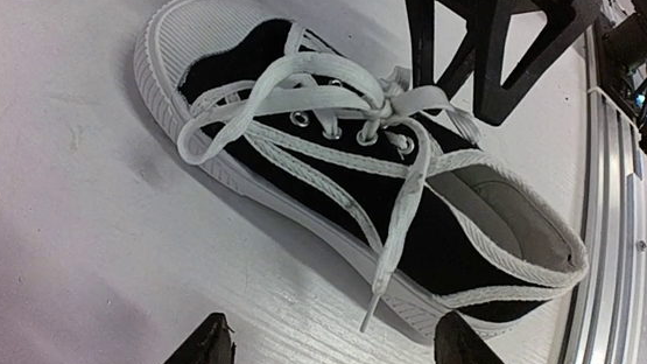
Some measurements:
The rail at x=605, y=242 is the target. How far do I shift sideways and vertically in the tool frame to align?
right by 8.8 inches; down by 4.6 inches
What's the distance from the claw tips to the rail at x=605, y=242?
11.5 inches
